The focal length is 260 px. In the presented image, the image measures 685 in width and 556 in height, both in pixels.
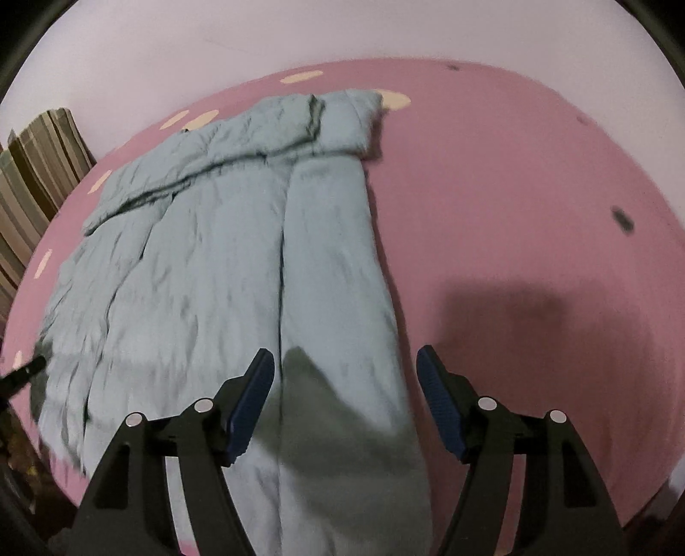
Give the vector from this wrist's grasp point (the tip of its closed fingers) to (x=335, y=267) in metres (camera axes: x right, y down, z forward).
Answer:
(-0.007, -0.047, 0.007)

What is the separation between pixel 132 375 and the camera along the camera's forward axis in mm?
107

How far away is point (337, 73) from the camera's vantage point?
0.44 meters

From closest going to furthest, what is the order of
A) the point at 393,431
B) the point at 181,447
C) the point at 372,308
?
the point at 181,447
the point at 393,431
the point at 372,308

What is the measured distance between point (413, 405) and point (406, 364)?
22 mm

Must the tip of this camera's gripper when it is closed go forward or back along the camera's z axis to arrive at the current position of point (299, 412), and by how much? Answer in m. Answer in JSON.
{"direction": "back", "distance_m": 0.027}

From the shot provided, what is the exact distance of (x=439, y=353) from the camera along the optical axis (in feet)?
0.43

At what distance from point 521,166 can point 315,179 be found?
21.4 centimetres

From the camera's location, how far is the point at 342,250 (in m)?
0.14

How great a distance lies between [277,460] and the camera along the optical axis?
9.2 centimetres

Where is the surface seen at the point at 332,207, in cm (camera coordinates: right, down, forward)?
(-1.0, -5.3, 16.7)

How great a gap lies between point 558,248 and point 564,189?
100mm

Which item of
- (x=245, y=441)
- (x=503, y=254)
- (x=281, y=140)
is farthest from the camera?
(x=281, y=140)

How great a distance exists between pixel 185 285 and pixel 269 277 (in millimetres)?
58

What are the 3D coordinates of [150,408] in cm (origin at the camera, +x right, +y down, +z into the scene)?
(-10.5, 6.4, 10.0)

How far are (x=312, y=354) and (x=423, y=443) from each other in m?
0.07

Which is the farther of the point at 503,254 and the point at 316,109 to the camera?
the point at 316,109

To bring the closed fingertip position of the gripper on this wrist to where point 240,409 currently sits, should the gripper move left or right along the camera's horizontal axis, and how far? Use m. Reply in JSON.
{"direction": "left", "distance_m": 0.036}

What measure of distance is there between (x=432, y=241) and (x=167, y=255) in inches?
7.56

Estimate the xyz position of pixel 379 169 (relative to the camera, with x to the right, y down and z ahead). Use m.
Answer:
(0.029, -0.108, 0.220)

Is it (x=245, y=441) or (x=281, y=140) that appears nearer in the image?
(x=245, y=441)

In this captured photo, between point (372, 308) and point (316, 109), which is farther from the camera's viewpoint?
point (316, 109)

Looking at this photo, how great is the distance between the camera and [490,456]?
5.1 cm

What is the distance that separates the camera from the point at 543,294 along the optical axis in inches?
5.44

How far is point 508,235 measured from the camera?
0.547 ft

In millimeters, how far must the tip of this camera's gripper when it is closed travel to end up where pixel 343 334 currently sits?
21

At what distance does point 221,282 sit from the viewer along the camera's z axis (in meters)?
0.14
